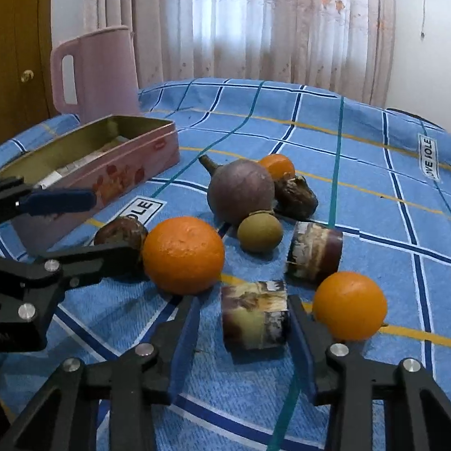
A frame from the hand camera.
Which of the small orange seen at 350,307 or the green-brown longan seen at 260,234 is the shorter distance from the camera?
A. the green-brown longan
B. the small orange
B
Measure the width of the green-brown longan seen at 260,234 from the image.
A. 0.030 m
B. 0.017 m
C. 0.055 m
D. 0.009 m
A
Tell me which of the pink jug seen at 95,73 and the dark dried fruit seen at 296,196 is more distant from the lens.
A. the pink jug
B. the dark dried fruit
A
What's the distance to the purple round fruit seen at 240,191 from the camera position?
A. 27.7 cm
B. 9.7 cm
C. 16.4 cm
C
